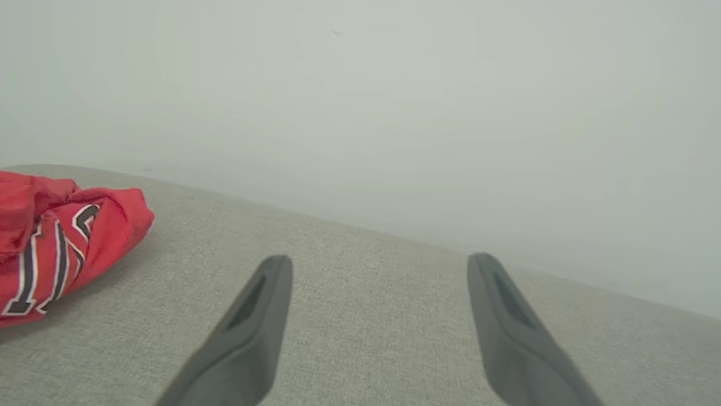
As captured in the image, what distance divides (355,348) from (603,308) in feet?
0.902

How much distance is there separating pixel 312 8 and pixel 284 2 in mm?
35

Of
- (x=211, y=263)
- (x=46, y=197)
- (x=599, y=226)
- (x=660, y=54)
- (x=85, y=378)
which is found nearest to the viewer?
(x=85, y=378)

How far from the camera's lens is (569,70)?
0.556 meters

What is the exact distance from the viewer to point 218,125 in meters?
0.652

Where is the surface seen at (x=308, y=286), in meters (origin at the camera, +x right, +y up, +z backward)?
(-0.042, -0.067, -0.356)

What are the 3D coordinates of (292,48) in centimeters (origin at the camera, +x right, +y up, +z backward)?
(-8.7, 19.7, -59.4)

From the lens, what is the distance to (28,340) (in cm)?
26.4

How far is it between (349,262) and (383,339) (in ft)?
0.336

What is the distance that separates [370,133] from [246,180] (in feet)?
0.660

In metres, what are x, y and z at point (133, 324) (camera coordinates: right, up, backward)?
(-0.145, -0.078, -0.288)

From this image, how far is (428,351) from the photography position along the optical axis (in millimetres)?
311

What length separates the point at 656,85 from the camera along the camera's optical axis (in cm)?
54.8

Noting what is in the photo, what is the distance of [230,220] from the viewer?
0.434 metres

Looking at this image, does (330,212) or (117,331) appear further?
(330,212)

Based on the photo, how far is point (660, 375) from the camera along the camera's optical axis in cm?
33.8

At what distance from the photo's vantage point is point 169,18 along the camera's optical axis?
0.601 metres

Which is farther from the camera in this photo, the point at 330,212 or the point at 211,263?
the point at 330,212

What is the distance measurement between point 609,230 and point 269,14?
21.96 inches

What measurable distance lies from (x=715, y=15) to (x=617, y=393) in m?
0.482

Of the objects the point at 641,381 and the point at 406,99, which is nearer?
the point at 641,381

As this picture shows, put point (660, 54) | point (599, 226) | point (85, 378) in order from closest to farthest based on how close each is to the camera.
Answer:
point (85, 378) < point (660, 54) < point (599, 226)

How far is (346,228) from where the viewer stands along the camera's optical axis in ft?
1.537
